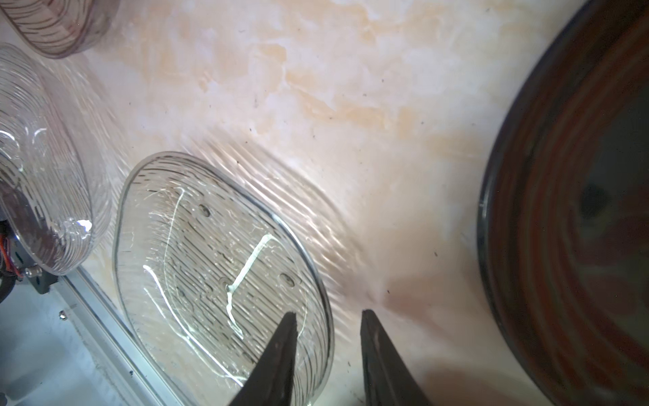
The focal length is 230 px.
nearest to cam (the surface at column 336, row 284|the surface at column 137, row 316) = surface at column 336, row 284
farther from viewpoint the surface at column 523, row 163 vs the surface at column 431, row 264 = surface at column 431, row 264
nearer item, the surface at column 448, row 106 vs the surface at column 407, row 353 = surface at column 448, row 106
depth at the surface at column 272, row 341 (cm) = 7.4
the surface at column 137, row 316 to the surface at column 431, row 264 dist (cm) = 23.2
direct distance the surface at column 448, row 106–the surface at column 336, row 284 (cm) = 8.6
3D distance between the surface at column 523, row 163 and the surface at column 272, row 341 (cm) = 9.0
